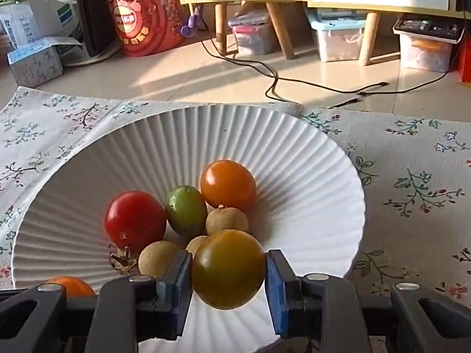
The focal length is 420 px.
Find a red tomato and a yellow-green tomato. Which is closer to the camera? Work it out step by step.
Red tomato: at (136, 216), depth ≈ 23.2 cm
Yellow-green tomato: at (229, 263), depth ≈ 13.7 cm
Depths: 13.7 < 23.2
Answer: yellow-green tomato
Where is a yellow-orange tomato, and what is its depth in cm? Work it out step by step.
Location: (226, 183)
Edge pixels: (200, 181), (255, 187)
Size in the image = √((255 - 200)² + (187 - 181)²) = 55 px
Physical size ≈ 3.4 cm
Distance = focal length × physical size / size in the image = 420 × 3.4 / 55 = 26.0 cm
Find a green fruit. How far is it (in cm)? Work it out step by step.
Location: (186, 206)
Edge pixels: (167, 218), (205, 205)
Size in the image = √((205 - 167)² + (218 - 205)²) = 40 px
Physical size ≈ 2.4 cm
Distance = focal length × physical size / size in the image = 420 × 2.4 / 40 = 25.2 cm
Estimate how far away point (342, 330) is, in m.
0.074
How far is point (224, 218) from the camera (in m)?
0.232
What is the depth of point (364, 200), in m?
0.206
